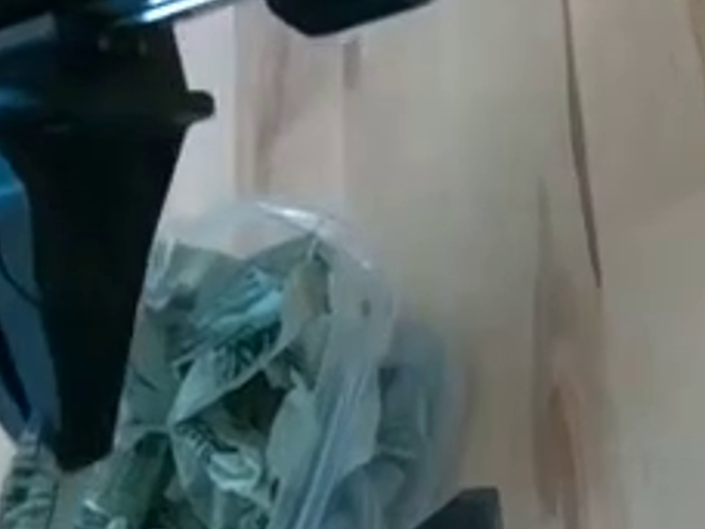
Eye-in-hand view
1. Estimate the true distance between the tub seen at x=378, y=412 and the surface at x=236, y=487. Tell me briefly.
Around 3.4 centimetres.
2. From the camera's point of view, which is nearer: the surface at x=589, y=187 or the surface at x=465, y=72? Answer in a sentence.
It's the surface at x=589, y=187.
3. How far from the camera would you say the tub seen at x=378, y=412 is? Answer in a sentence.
I'd say 22.6 centimetres.
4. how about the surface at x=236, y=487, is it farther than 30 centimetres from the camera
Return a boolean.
False
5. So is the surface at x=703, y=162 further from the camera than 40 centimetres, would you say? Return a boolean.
False
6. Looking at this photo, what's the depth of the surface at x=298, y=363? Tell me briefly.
21.1 centimetres, roughly.
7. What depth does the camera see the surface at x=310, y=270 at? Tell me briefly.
21.3 centimetres from the camera.
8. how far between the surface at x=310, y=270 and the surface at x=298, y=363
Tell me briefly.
Roughly 1.9 centimetres.
